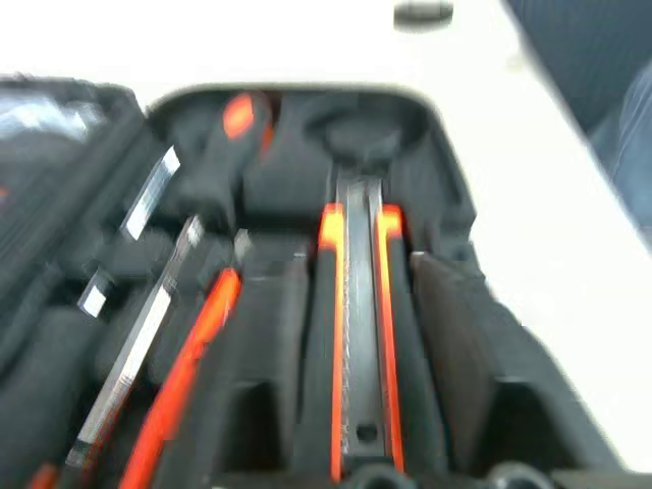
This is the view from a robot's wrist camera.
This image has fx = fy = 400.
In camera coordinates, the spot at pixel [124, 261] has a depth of 13 cm.
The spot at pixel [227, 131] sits 17 cm from the camera.
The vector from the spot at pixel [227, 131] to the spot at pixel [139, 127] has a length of 4 cm.
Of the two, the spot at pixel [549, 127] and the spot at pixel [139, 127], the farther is the spot at pixel [549, 127].
